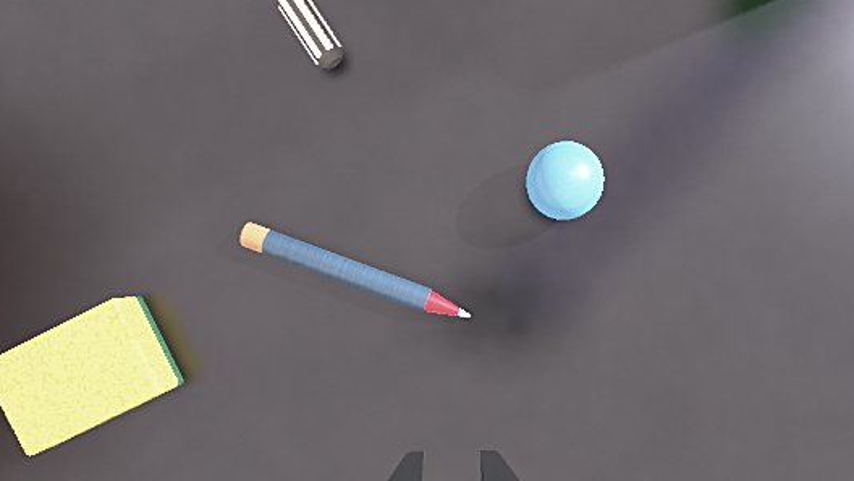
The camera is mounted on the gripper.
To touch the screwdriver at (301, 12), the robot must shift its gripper 8 cm to the left, 12 cm up and 29 cm forward.
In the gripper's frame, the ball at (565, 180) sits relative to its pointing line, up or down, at 3 cm up.
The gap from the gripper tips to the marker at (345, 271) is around 27 cm.
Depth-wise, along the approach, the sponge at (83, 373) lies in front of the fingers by 25 cm.
